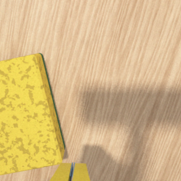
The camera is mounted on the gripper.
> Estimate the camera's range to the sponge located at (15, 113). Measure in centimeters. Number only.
19.1
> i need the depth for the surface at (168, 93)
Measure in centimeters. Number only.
22.1
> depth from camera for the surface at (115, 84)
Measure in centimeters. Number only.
21.8
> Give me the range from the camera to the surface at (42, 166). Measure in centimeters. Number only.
20.2
